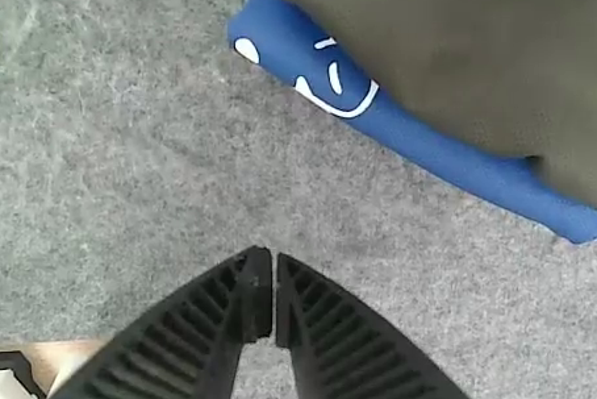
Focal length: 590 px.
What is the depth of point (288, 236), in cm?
25.6
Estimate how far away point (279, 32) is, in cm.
19.9
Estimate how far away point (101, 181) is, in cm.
23.9
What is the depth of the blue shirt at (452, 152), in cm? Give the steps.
True size ≈ 14.3 cm
Endpoints: (238, 12), (588, 242)
Size in pixels = √((588 - 238)² + (242 - 12)²) = 419 px
Distance from the camera = focal length × true size / size in pixels = 590 × 14.3 / 419 = 20.1 cm
